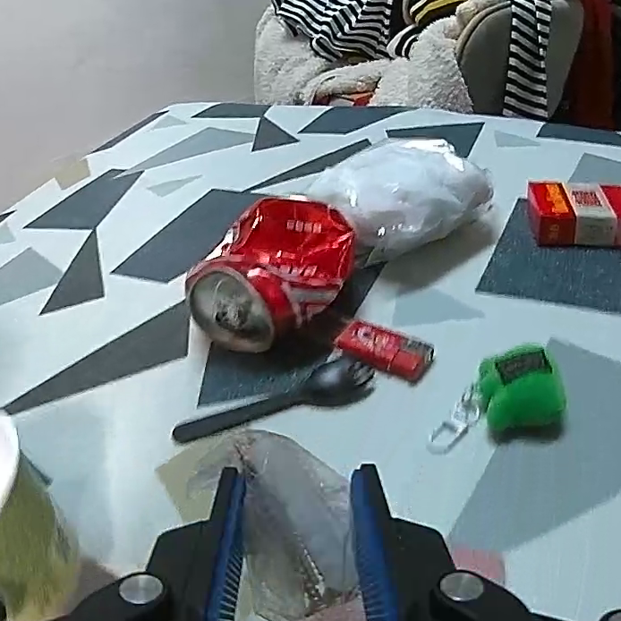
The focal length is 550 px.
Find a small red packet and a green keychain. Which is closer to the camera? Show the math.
Small red packet: at (380, 350), depth: about 27.4 cm
Green keychain: at (522, 390), depth: about 22.2 cm
Depths: 22.2 < 27.4
Closer: green keychain
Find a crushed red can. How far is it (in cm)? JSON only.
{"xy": [276, 283], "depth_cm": 27.0}
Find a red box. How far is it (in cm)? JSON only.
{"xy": [591, 213], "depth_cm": 32.1}
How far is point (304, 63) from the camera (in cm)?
93.9
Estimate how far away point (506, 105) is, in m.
0.709
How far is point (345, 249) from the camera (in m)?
0.309
